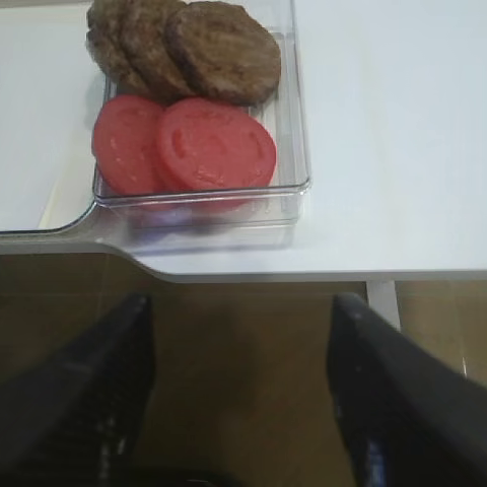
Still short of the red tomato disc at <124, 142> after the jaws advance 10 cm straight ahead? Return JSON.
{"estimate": true}

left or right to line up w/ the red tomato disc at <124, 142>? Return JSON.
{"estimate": "left"}

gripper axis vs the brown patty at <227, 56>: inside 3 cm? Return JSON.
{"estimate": false}

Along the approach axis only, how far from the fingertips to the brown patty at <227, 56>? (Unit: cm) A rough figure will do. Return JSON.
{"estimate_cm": 27}

